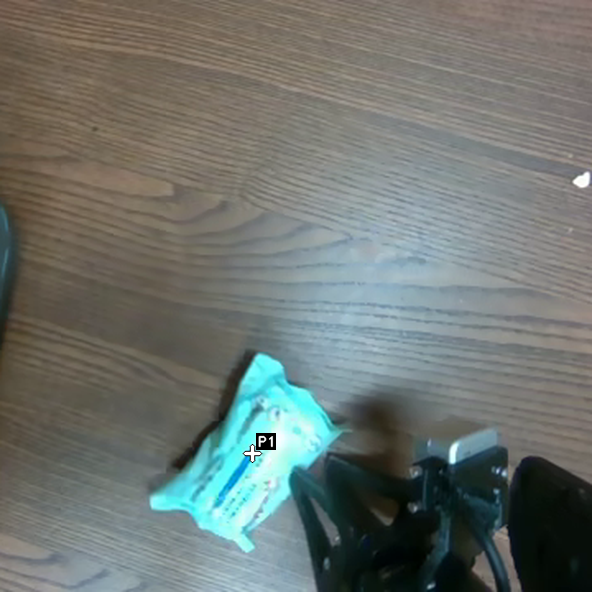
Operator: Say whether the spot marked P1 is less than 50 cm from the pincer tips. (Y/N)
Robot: Y
